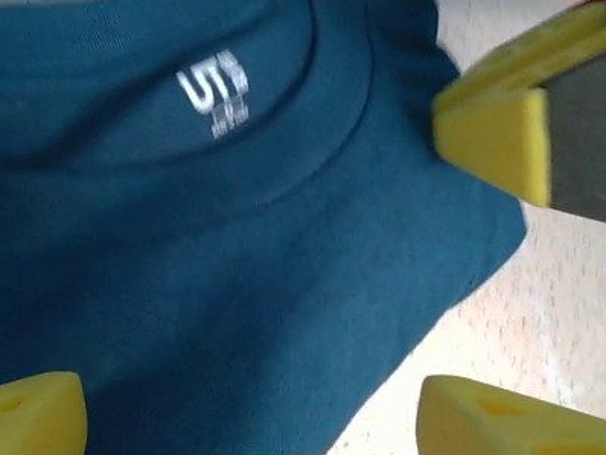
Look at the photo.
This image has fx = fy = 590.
Where along the depth axis is the surface at (250,279), counting from the camera?
[A] 151 mm
[B] 70 mm
[C] 32 mm
[D] 15 mm
-> A
how far away is the surface at (44,317) from the camera in this shot
[A] 87 mm
[B] 125 mm
[C] 180 mm
-> B
What distance is the surface at (31,195) from the camera at?
[A] 128 mm
[B] 90 mm
-> A
Next: the surface at (105,260) or the surface at (320,382), which is closer to the camera?
[A] the surface at (105,260)
[B] the surface at (320,382)
-> A
Along the viewing direction, how far away is the surface at (218,82)?
[A] 164 mm
[B] 102 mm
-> A
How far apart, point to point, are the surface at (250,279) and the surface at (255,163)?
[A] 33 mm
[B] 61 mm
-> A
Distance of the surface at (255,163) from camera < 70 mm?
[A] No
[B] Yes
-> A
Tell me how far it is between the surface at (105,260) and the surface at (320,382).
[A] 35 mm
[B] 202 mm
[C] 63 mm
[D] 113 mm
-> C
